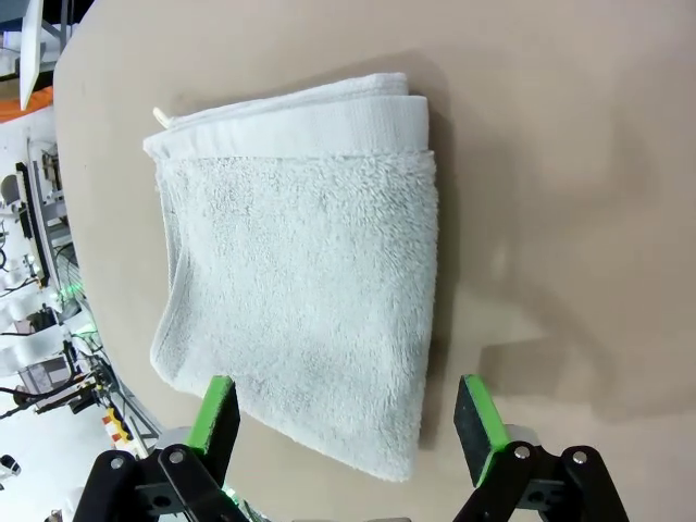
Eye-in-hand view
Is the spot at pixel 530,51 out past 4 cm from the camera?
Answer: Yes
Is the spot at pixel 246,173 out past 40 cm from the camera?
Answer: No
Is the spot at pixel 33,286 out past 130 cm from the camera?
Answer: Yes
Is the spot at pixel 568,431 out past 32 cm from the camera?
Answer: No
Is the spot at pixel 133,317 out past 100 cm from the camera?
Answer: No
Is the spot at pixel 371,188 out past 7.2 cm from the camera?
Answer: Yes
